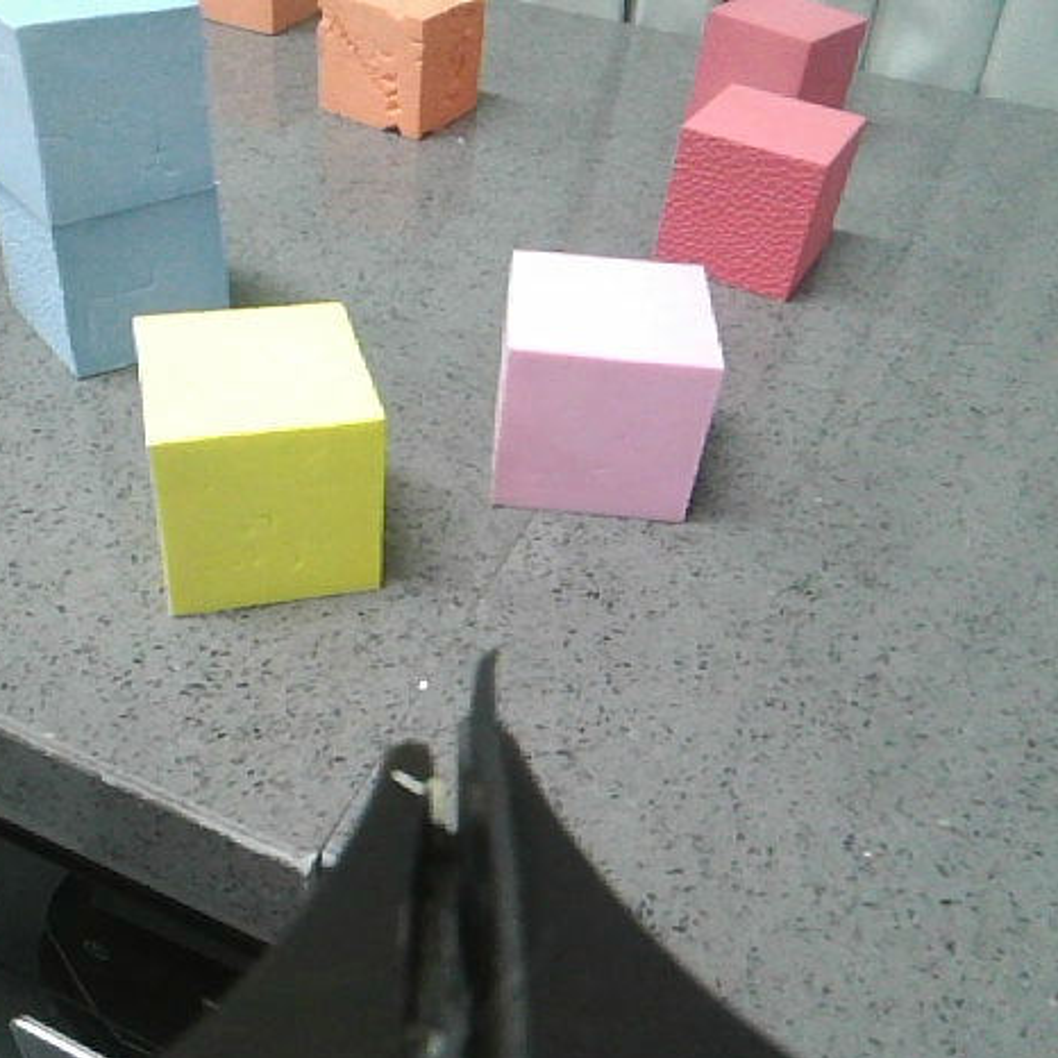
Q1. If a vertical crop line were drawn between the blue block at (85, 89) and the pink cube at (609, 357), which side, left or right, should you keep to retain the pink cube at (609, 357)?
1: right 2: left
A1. 1

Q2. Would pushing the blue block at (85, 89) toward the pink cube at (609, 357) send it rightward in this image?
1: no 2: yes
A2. 2

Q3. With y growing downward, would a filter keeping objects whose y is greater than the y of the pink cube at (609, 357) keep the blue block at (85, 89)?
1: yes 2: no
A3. 2

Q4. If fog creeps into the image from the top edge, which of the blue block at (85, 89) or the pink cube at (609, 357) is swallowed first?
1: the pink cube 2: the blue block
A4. 2

